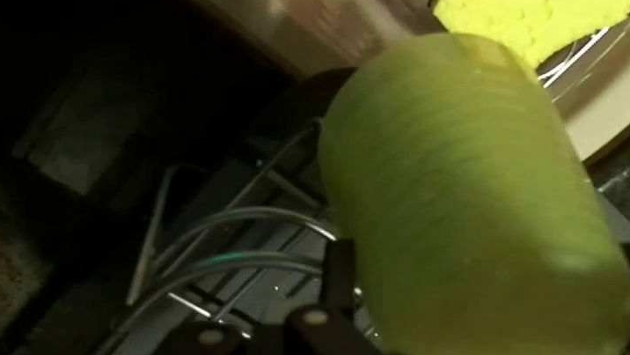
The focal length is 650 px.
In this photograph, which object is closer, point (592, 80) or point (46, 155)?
point (46, 155)

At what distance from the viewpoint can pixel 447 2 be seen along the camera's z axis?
0.326m

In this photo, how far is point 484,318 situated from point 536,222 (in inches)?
0.90

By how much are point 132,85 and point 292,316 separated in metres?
0.191

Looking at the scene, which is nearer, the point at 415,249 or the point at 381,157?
the point at 415,249

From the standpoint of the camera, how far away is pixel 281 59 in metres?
0.290

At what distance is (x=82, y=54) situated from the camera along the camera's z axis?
27.8 cm

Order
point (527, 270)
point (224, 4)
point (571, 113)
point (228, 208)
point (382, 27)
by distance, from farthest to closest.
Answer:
point (382, 27)
point (571, 113)
point (224, 4)
point (228, 208)
point (527, 270)

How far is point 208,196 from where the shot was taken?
0.888 feet

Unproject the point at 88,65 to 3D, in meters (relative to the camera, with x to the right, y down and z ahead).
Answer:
(-0.094, -0.047, 0.281)

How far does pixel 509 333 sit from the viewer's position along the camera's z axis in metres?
0.132

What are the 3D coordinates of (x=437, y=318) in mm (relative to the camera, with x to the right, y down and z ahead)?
(26, 30, 133)

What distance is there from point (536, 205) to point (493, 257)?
0.055 feet

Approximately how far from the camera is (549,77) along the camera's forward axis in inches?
14.53

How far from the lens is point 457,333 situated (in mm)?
133

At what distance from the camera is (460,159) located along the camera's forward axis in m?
0.146

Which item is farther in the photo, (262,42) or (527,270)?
(262,42)

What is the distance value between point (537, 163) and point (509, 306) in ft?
0.117

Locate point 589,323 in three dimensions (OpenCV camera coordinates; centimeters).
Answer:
(5.8, 3.1, 13.2)

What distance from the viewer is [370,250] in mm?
151

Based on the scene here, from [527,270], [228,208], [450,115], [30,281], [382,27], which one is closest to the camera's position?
[527,270]

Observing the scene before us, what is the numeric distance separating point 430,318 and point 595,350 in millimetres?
37

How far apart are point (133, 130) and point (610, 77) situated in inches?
9.82
